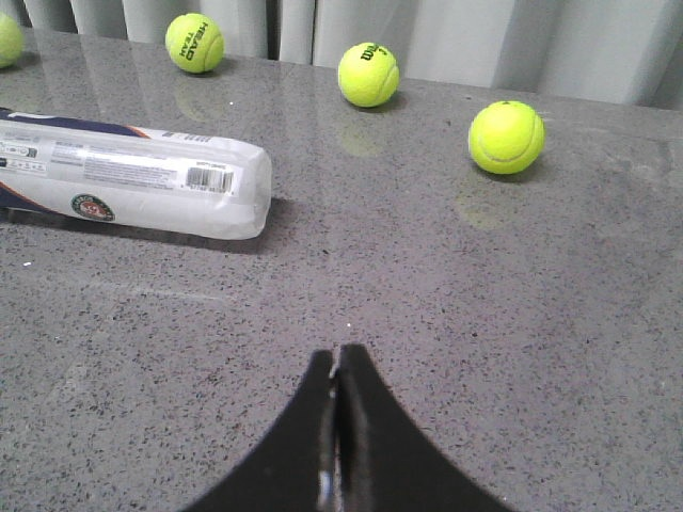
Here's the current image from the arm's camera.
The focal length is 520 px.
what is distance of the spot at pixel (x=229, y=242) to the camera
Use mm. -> 404 millimeters
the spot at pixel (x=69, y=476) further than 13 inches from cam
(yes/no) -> No
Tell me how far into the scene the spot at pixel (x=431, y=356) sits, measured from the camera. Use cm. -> 32.9 centimeters
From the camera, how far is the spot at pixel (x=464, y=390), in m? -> 0.311 meters
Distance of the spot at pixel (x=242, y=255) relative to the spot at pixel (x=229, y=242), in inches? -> 0.7 inches
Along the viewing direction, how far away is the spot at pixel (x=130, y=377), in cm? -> 30.7 centimeters
